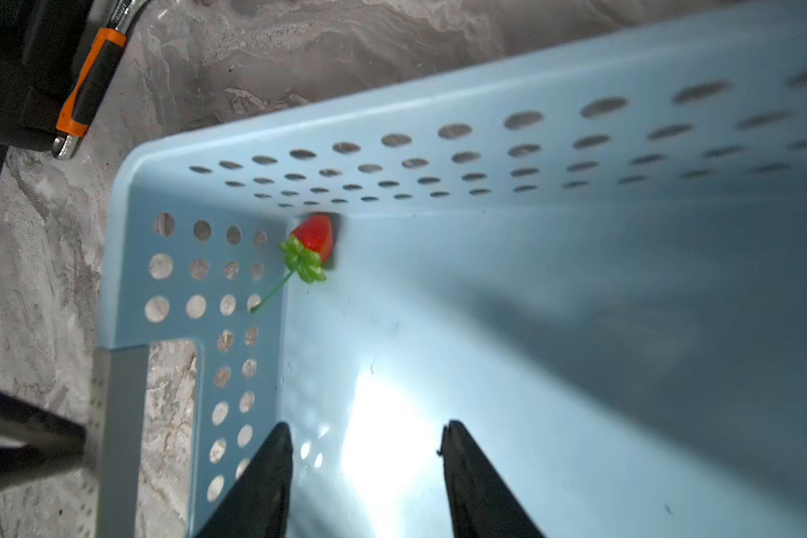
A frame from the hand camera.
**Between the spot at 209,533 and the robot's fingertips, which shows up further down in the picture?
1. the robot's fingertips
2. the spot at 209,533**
2

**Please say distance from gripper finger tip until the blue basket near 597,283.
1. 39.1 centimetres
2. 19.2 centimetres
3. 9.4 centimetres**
3

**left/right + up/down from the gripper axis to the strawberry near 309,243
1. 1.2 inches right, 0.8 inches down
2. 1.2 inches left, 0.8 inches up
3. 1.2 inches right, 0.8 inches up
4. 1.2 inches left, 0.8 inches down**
2

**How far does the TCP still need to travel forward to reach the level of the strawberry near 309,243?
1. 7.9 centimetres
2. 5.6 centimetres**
1

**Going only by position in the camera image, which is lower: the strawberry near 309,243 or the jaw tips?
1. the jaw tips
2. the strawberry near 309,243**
1

